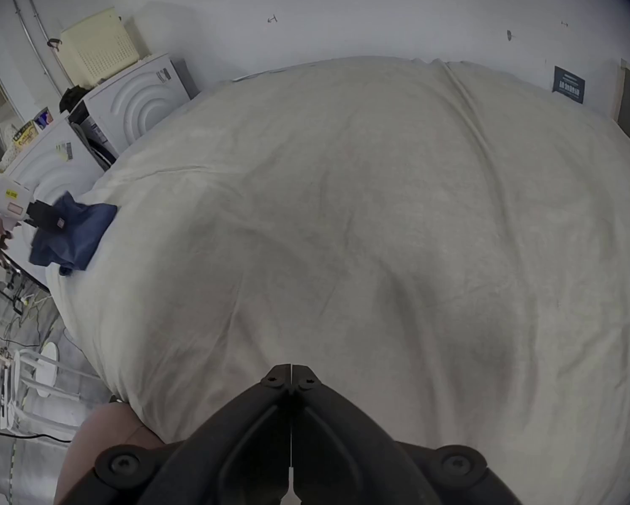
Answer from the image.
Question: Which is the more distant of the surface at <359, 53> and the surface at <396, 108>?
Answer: The surface at <359, 53>

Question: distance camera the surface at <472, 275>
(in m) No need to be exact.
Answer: 0.19 meters

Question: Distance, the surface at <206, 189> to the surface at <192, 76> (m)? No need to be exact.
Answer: 1.35 meters

